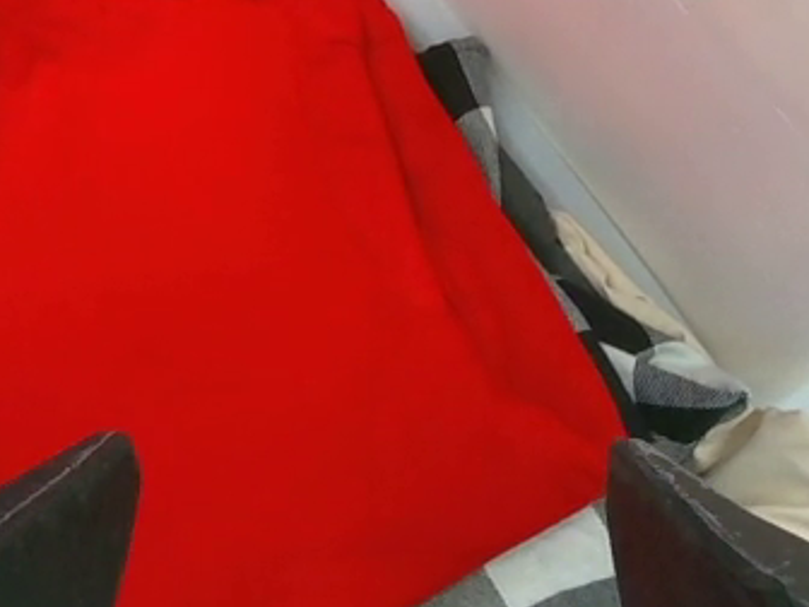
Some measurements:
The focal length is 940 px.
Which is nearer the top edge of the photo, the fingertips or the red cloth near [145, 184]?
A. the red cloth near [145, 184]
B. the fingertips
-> A
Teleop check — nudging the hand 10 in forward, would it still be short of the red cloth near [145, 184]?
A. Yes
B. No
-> B
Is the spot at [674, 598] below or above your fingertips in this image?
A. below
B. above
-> A
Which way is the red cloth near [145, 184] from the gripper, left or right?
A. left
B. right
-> A
